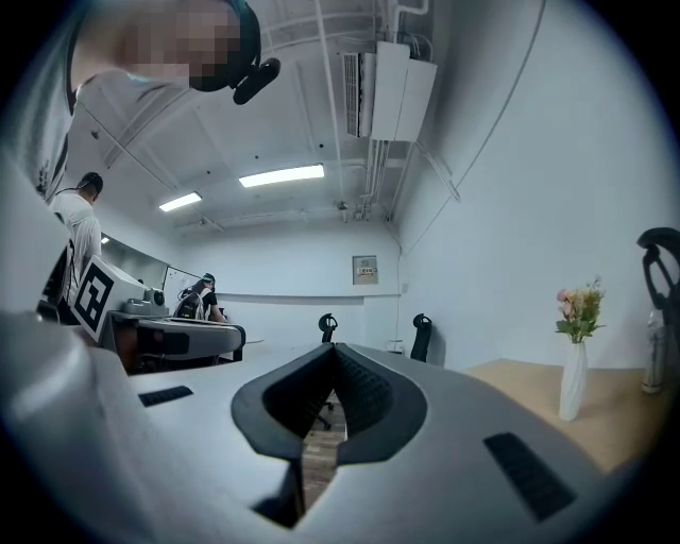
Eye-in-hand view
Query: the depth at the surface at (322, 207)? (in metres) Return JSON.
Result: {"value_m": 2.959}
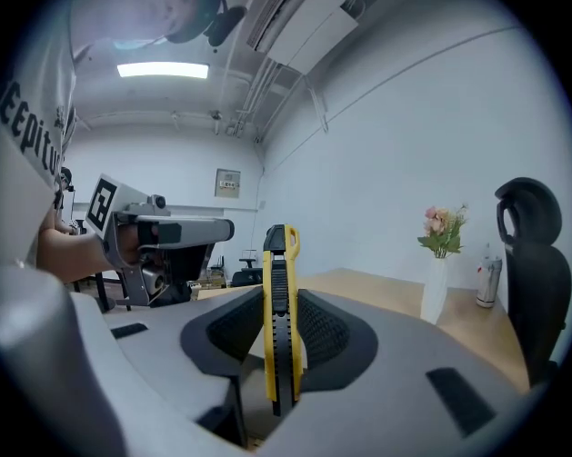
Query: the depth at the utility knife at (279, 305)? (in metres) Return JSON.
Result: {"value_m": 0.103}
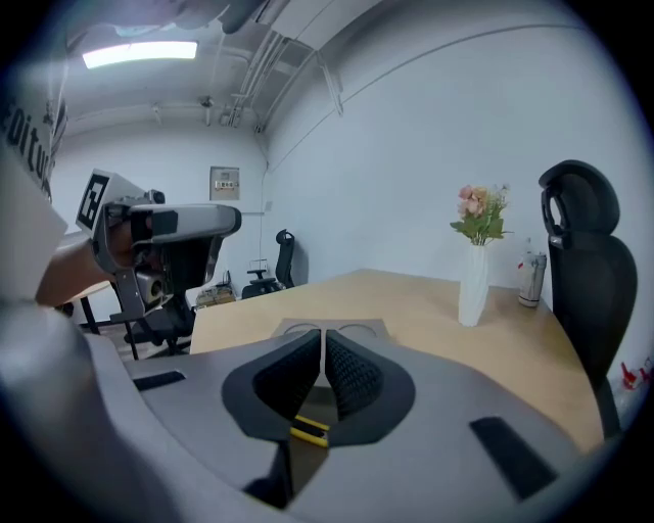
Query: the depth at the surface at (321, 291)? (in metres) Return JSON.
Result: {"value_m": 0.679}
